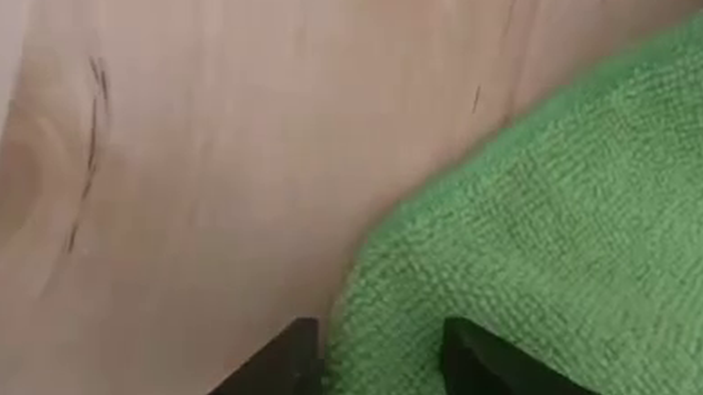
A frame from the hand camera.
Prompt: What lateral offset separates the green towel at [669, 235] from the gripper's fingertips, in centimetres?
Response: 5.5 cm right

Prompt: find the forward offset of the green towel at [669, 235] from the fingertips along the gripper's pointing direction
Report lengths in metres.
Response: 0.014 m

